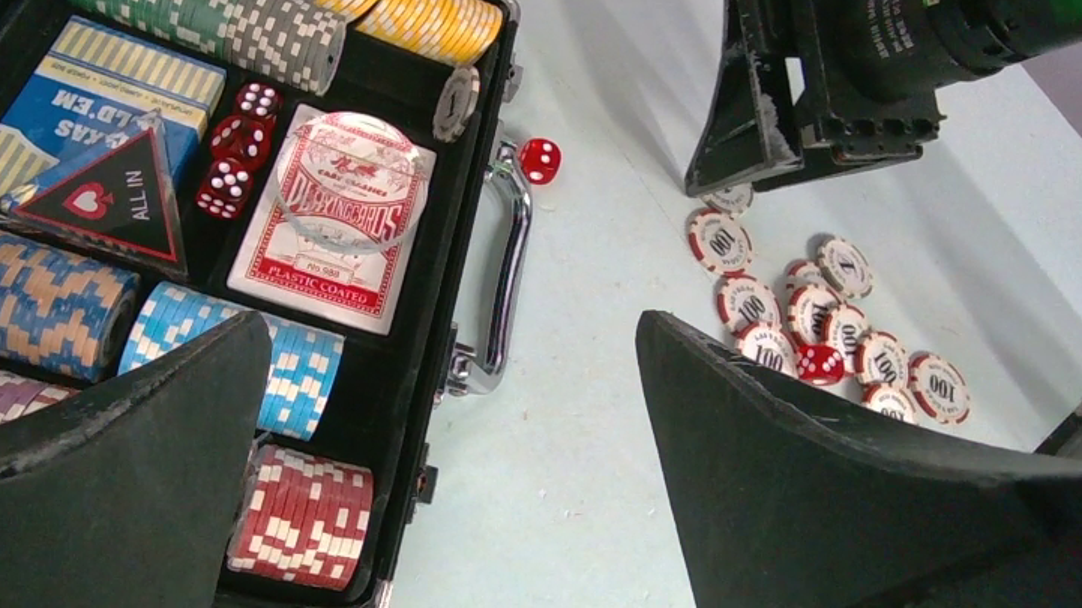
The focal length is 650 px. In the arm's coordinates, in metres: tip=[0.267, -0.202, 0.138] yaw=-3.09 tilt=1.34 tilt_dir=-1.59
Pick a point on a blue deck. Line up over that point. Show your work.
Blue deck: pixel (101, 90)
Going straight down, the gripper lands at: (366, 413)
Gap right in the picture: about -0.114 m
Gap up in the picture: about 0.118 m
Picture right, in the arm's axes = (cos(yaw), sin(yaw)) = (cos(-3.09), sin(-3.09)) = (-0.999, -0.052)
Picture up, in the arm's axes = (-sin(yaw), cos(yaw)) = (0.052, -0.999)
Move = gap right * picture right + gap up * picture up = -0.114 * (-0.999, -0.052) + 0.118 * (0.052, -0.999) = (0.120, -0.112) m
Target = tip + move = (0.267, -0.202) + (0.120, -0.112) = (0.387, -0.314) m
Distance to move = sqrt(0.120^2 + (-0.112)^2) = 0.164 m
Already lined up (within 0.02 m)? 0.164 >= 0.02, so no
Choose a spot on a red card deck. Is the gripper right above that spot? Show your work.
Red card deck: pixel (333, 212)
Going straight down, the gripper lands at: (366, 413)
Gap right in the picture: about -0.019 m
Gap up in the picture: about 0.079 m
Picture right, in the arm's axes = (cos(yaw), sin(yaw)) = (cos(-3.09), sin(-3.09)) = (-0.999, -0.052)
Picture up, in the arm's axes = (-sin(yaw), cos(yaw)) = (0.052, -0.999)
Move = gap right * picture right + gap up * picture up = -0.019 * (-0.999, -0.052) + 0.079 * (0.052, -0.999) = (0.023, -0.078) m
Target = tip + move = (0.267, -0.202) + (0.023, -0.078) = (0.290, -0.280) m
Distance to move = sqrt(0.023^2 + (-0.078)^2) = 0.081 m
Lined up (within 0.02 m)? 0.081 >= 0.02, so no
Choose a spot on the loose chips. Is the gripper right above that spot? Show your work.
Loose chips: pixel (799, 317)
Going straight down, the gripper lands at: (366, 413)
Gap right in the picture: about 0.237 m
Gap up in the picture: about 0.067 m
Picture right, in the arm's axes = (cos(yaw), sin(yaw)) = (cos(-3.09), sin(-3.09)) = (-0.999, -0.052)
Picture up, in the arm's axes = (-sin(yaw), cos(yaw)) = (0.052, -0.999)
Move = gap right * picture right + gap up * picture up = 0.237 * (-0.999, -0.052) + 0.067 * (0.052, -0.999) = (-0.233, -0.079) m
Target = tip + move = (0.267, -0.202) + (-0.233, -0.079) = (0.034, -0.281) m
Distance to move = sqrt((-0.233)^2 + (-0.079)^2) = 0.246 m
Lined up (within 0.02 m)? 0.246 >= 0.02, so no
